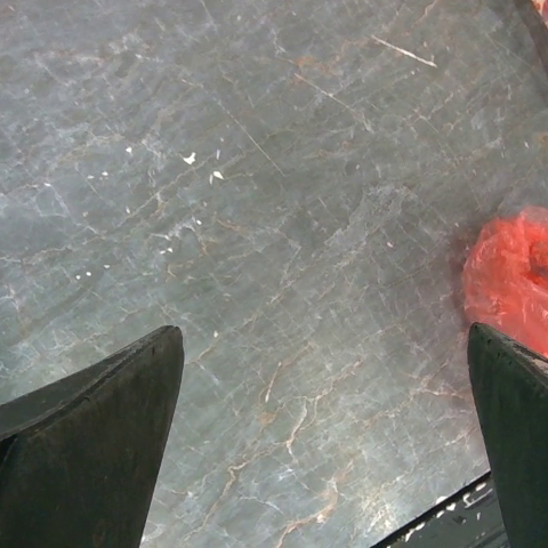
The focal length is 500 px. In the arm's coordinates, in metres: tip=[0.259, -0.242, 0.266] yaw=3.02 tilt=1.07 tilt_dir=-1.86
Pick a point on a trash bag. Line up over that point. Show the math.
Trash bag: pixel (545, 259)
Going straight down, the gripper lands at: (233, 350)
Gap right in the picture ~ 0.250 m
Gap up in the picture ~ 0.074 m
Picture right, in the arm's axes = (cos(yaw), sin(yaw)) = (cos(3.02), sin(3.02)) = (-0.993, 0.121)
Picture up, in the arm's axes = (-sin(yaw), cos(yaw)) = (-0.121, -0.993)
Move = gap right * picture right + gap up * picture up = 0.250 * (-0.993, 0.121) + 0.074 * (-0.121, -0.993) = (-0.257, -0.043) m
New position = tip + move = (0.259, -0.242) + (-0.257, -0.043) = (0.002, -0.285) m
Distance to move = sqrt((-0.257)**2 + (-0.043)**2) = 0.261 m
Lined up before moving (within 0.02 m)? 0.261 >= 0.02, so no
